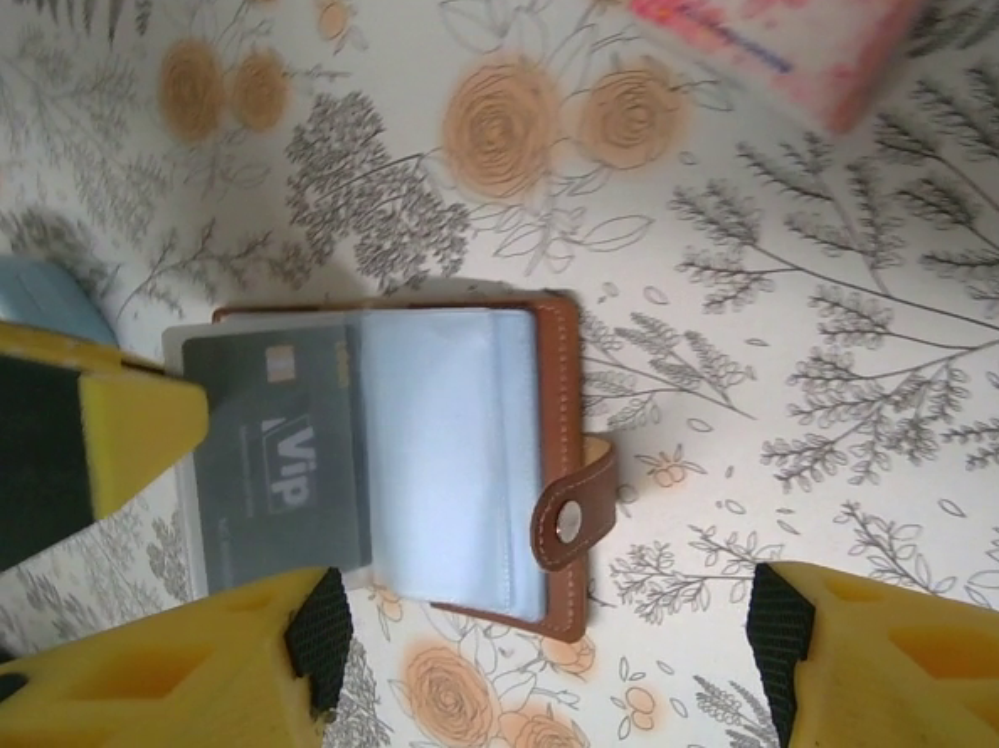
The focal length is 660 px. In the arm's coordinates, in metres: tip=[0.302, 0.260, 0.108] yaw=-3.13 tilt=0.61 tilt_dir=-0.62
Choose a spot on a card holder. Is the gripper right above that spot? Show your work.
Card holder: at (574, 513)
Where the gripper would land: (721, 446)
Gap right in the picture ≈ -0.026 m
Gap up in the picture ≈ -0.012 m
Picture right, in the arm's axes = (cos(yaw), sin(yaw)) = (cos(-3.13), sin(-3.13)) = (-1.000, -0.012)
Picture up, in the arm's axes = (-sin(yaw), cos(yaw)) = (0.012, -1.000)
Move = gap right * picture right + gap up * picture up = -0.026 * (-1.000, -0.012) + (-0.012) * (0.012, -1.000) = (0.026, 0.012) m
New position = tip + move = (0.302, 0.260) + (0.026, 0.012) = (0.328, 0.272) m
Length of the move = sqrt(0.026^2 + 0.012^2) = 0.029 m
Lined up (within 0.02 m)? 0.029 >= 0.02, so no
